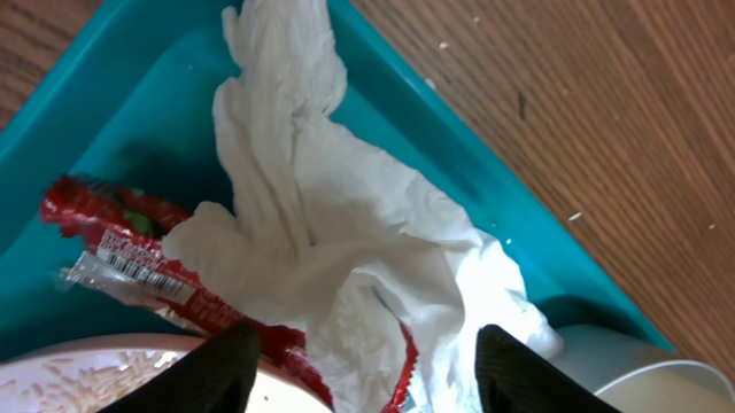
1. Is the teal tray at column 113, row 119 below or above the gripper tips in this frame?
In the frame, the teal tray at column 113, row 119 is above the gripper tips.
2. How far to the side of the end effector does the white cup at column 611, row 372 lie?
9.5 centimetres right.
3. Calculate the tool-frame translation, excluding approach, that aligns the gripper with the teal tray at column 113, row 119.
You'd move 8.0 centimetres left and 4.6 centimetres up.
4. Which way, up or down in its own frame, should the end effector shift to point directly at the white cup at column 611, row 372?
You'd move down.
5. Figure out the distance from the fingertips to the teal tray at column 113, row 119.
Something like 10.4 centimetres.
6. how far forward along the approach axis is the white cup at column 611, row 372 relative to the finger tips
About 3.0 centimetres along the axis.
